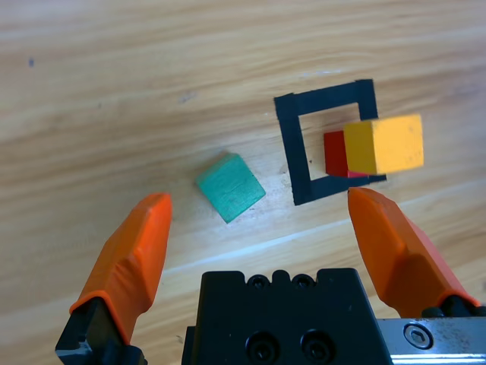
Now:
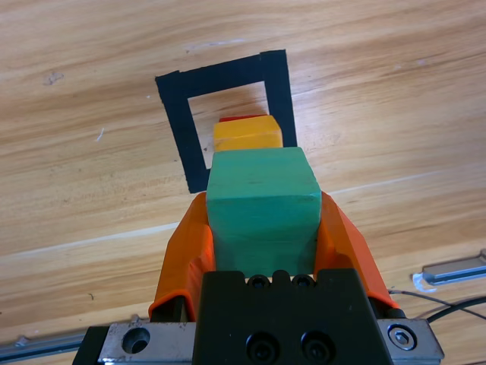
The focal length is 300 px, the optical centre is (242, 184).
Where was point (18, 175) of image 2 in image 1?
[132, 191]
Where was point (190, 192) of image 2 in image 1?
[295, 204]
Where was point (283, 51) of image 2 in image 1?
[371, 80]
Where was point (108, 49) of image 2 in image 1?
[238, 74]
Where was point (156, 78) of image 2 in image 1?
[275, 99]
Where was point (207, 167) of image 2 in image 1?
[311, 179]
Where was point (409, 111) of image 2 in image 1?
[462, 127]
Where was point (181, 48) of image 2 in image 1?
[297, 75]
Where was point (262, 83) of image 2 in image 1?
[356, 104]
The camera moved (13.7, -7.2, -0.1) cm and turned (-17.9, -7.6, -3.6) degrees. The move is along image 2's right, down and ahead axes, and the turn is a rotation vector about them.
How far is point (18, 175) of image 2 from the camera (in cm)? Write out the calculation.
Match in image 1: (132, 191)
Lens distortion: small
Without the rotation = (132, 191) rotated by (17.9, 7.6, 3.6) degrees = (174, 90)
Parallax in x = 174 - 18 = 156 px
Pixels from centre = 174 - 242 = -68 px
Depth = (focal length * move right - pixels from centre * move ahead) / parallax = (300 * 13.7 - (-68) * (-0.1)) / 156 = (4110 - 6.8) / 156 = 4103.2 / 156 = 26.3 cm
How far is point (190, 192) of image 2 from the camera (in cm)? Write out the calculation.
Match in image 1: (295, 204)
Lens distortion: small
Without the rotation = (295, 204) rotated by (17.9, 7.6, 3.6) degrees = (341, 113)
Parallax in x = 341 - 190 = 151 px
Pixels from centre = 341 - 242 = 99 px
Depth = (focal length * move right - pixels from centre * move ahead) / parallax = (300 * 13.7 - 99 * (-0.1)) / 151 = (4110 - (-9.9)) / 151 = 4119.9 / 151 = 27.3 cm
